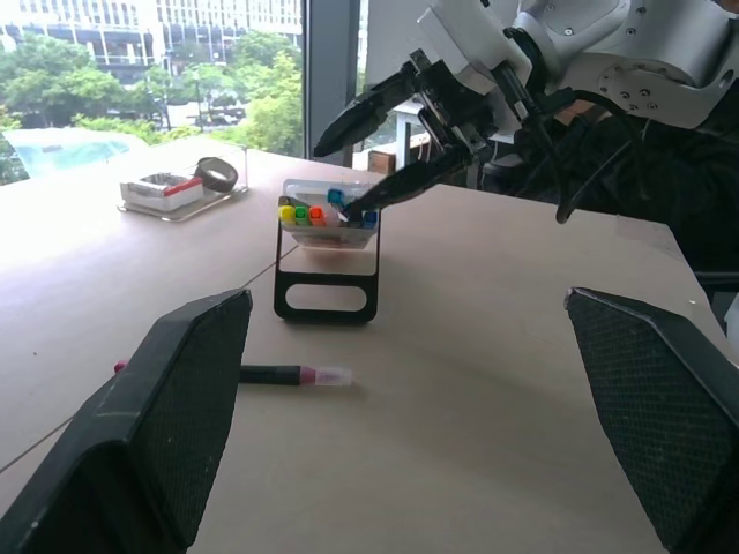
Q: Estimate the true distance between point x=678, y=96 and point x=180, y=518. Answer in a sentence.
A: Between point x=678, y=96 and point x=180, y=518, the distance is 31.3 centimetres.
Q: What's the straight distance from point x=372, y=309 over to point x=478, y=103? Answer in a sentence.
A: As the crow flies, point x=372, y=309 to point x=478, y=103 is 15.7 centimetres.
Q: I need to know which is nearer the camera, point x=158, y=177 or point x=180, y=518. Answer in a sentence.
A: Between point x=158, y=177 and point x=180, y=518, the one closer to the camera is point x=180, y=518.
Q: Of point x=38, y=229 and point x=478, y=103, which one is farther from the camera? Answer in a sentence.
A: When point x=478, y=103 and point x=38, y=229 are compared by camera distance, the farther is point x=38, y=229.
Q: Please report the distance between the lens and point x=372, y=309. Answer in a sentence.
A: In camera coordinates, point x=372, y=309 has a depth of 33.6 centimetres.
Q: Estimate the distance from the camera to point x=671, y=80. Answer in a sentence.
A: The distance between the camera and point x=671, y=80 comes out to 25.6 centimetres.
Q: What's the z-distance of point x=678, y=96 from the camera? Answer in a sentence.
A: In this image, the depth of point x=678, y=96 is roughly 25.7 centimetres.
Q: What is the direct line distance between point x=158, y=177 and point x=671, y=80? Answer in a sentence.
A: Point x=671, y=80 lies at a distance from point x=158, y=177 of about 48.3 centimetres.
